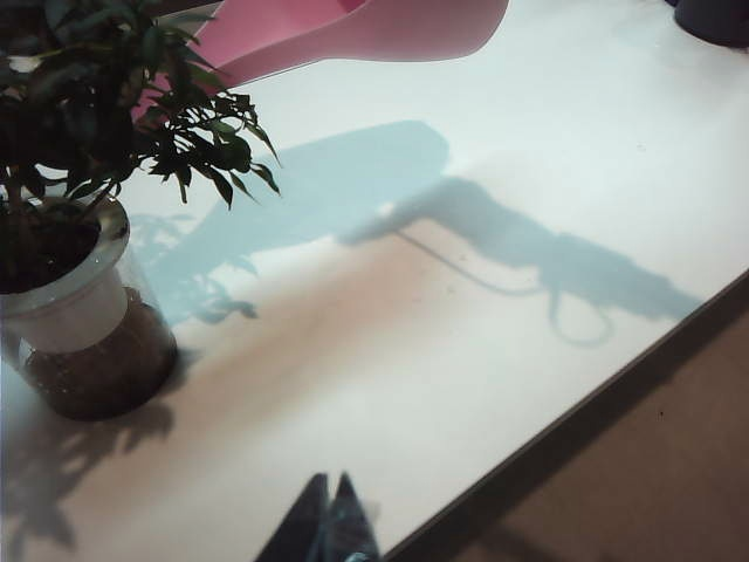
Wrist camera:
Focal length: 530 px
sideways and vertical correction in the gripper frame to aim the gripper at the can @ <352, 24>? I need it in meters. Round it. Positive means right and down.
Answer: [-0.02, -0.06]
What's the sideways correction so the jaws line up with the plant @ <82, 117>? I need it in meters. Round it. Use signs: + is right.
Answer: -0.11
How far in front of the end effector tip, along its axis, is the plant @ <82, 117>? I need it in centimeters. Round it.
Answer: 15
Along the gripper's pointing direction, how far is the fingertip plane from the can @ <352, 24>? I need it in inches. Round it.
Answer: 13
